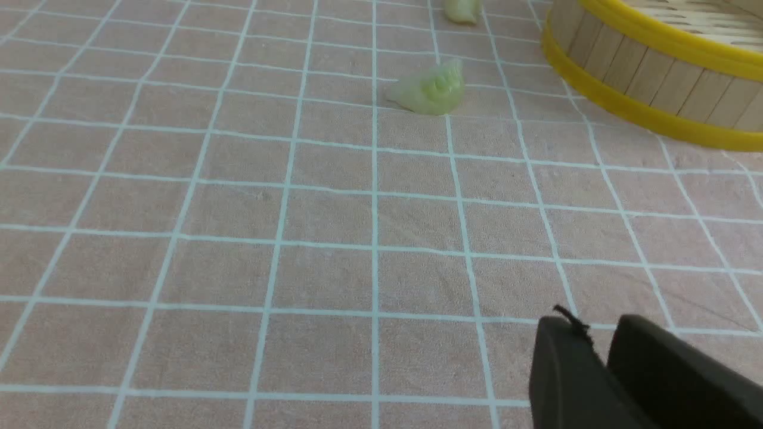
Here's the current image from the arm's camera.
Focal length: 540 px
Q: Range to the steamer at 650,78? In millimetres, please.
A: 361 mm
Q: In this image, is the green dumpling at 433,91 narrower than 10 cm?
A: yes
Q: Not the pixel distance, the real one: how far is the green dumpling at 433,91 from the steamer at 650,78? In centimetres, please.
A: 14.6 cm
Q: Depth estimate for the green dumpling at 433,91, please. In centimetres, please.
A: 35.9 cm
